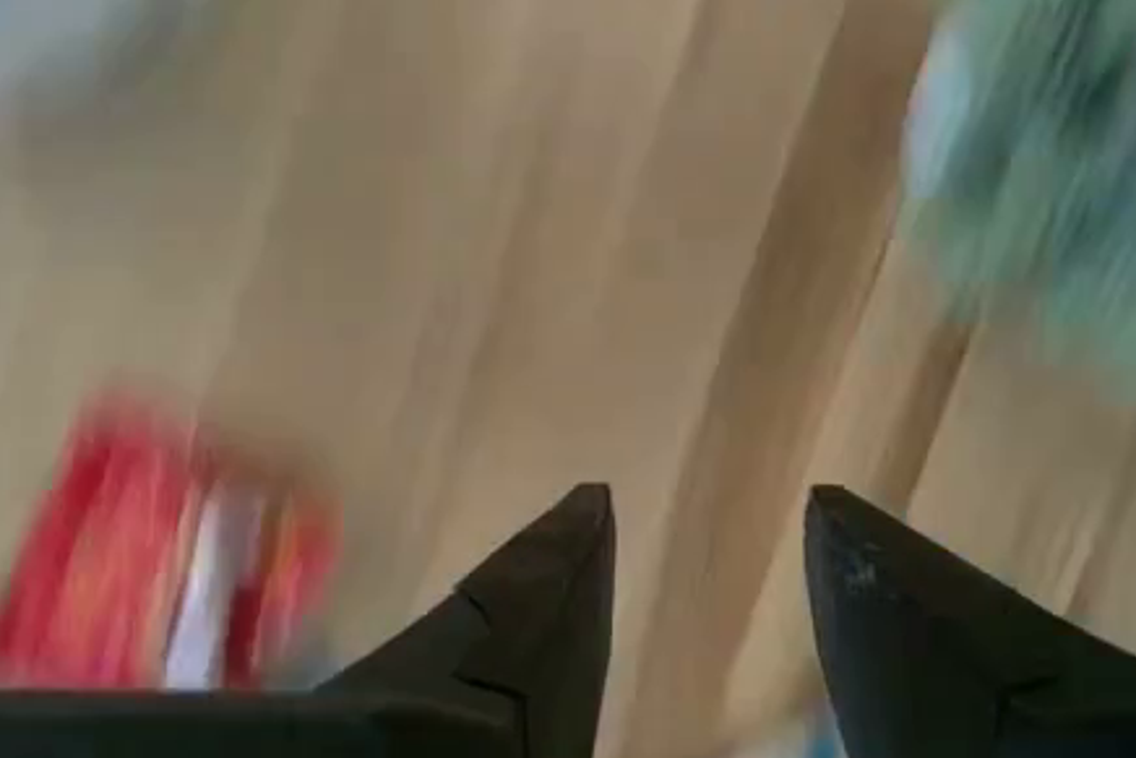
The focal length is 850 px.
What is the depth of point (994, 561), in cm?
31.1
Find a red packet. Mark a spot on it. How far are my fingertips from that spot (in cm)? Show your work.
Where the fingertips would meet: pixel (719, 530), depth ≈ 11.0 cm
Red packet: pixel (175, 558), depth ≈ 21.4 cm
Forward = object depth − fingertip depth = 21.4 − 11.0 = 10.4 cm
Right of the fingertips ≈ -12.9 cm
Down from the fingertips ≈ 2.6 cm
Total distance = √(forward² + right² + down²) = √(10.4² + (-12.9)² + 2.6²) = 16.8 cm
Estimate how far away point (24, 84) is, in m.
0.197
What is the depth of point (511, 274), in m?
0.240
